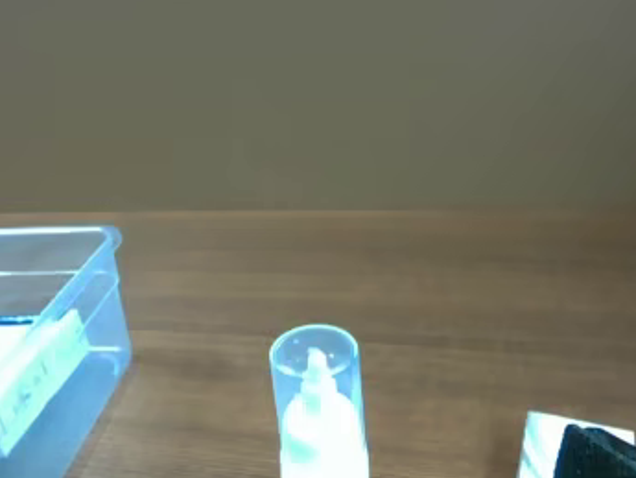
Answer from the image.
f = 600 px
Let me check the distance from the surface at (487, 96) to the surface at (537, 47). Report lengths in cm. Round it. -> 6 cm
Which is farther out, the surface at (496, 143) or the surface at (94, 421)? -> the surface at (496, 143)
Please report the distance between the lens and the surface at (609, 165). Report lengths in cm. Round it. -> 56 cm
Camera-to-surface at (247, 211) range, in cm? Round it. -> 64 cm
